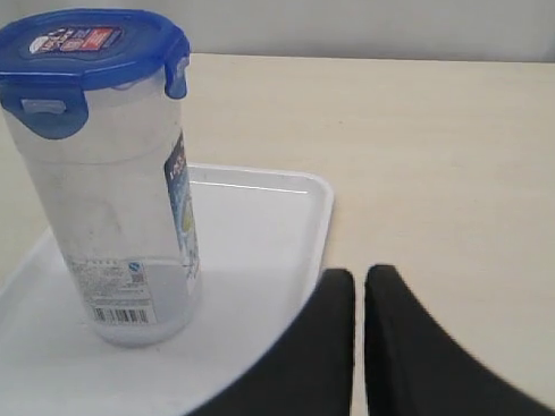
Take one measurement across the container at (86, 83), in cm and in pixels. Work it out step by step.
Real size ≈ 18.7 cm
Edge pixels: (80, 9), (96, 332)
Apparent size = sqrt((96 - 80)^2 + (332 - 9)^2) = 323 px
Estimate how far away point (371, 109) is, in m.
0.602
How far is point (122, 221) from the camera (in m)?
0.280
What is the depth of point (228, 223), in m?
0.437
